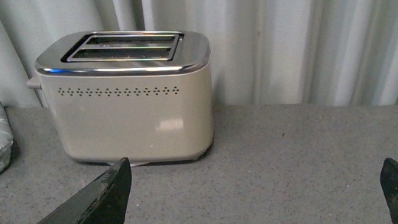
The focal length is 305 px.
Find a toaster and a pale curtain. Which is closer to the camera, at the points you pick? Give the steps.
Toaster: pixel (129, 105), depth ≈ 43.4 cm
Pale curtain: pixel (324, 2), depth ≈ 60.2 cm
Compare the depths: 43.4 < 60.2
Closer to the camera: toaster
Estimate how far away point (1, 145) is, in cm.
49.1
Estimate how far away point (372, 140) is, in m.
0.564
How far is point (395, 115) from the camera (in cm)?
63.6
